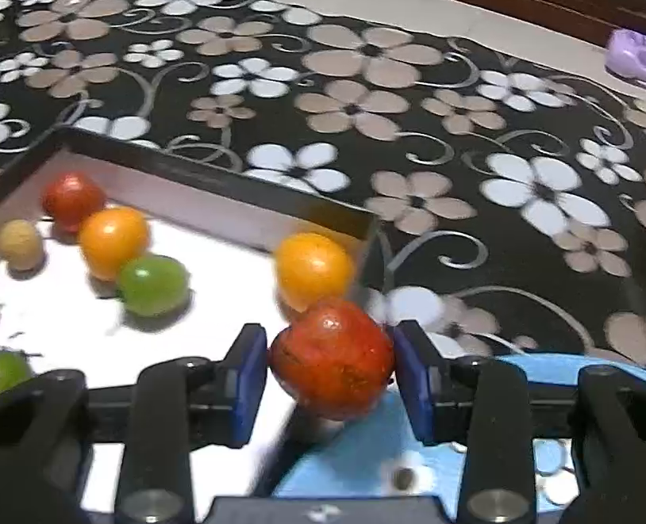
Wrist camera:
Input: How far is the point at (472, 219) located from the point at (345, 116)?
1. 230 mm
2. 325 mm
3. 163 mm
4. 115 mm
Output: 4.
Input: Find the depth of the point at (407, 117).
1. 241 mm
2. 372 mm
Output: 2.
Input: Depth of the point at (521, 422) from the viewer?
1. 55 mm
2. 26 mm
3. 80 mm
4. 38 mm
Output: 3.
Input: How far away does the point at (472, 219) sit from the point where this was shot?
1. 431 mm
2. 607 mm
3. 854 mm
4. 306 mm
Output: 4.
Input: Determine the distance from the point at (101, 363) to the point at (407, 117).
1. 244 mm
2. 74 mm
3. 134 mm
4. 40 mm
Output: 1.
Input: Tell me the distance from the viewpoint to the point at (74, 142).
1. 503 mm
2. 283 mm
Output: 2.
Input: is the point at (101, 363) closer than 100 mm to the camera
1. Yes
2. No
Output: 2.
